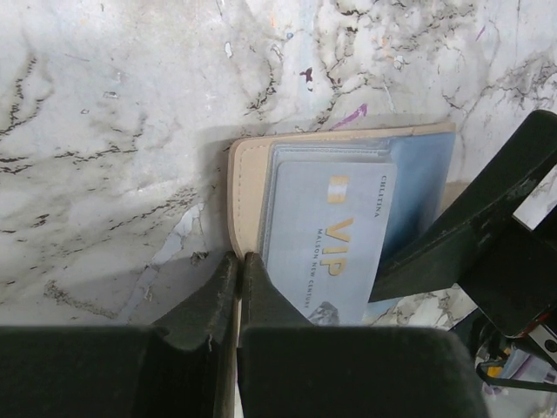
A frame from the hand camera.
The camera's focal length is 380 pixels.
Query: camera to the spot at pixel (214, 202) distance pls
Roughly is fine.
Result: 0.14 m
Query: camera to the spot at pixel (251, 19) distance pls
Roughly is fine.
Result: 0.13 m
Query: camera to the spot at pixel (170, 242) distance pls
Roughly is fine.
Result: 0.13 m
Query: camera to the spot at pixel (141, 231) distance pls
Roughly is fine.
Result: 0.12 m
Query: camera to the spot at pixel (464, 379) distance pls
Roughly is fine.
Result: 0.03 m
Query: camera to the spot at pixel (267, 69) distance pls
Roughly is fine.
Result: 0.14 m
